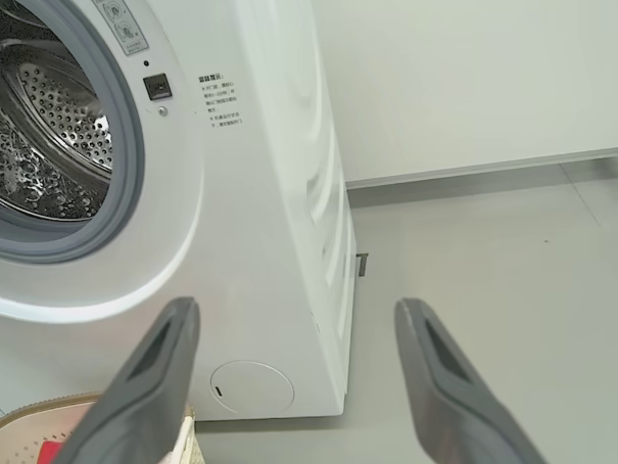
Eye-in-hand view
Q1. The spot at pixel (394, 72) — depth? A rough figure will do.
A1. About 100 cm from the camera.

Q2. quick q: the spot at pixel (292, 33) under 90 cm from the cam? Yes or no?
A2. Yes

Q3. Is the spot at pixel (389, 203) more in the foreground than the spot at pixel (111, 81)? Yes or no?
A3. No

Q4. Next: the spot at pixel (303, 281) or the spot at pixel (472, 273), which is closer to the camera?
A4. The spot at pixel (303, 281) is nearer.

Q5. Determine whether the spot at pixel (422, 190) is positioned at a distance of less than 94 cm from the camera. Yes or no?
A5. No

Q6. How far does the spot at pixel (389, 203) sit from the spot at pixel (111, 81)? A rough figure will do.
A6. About 82 cm.

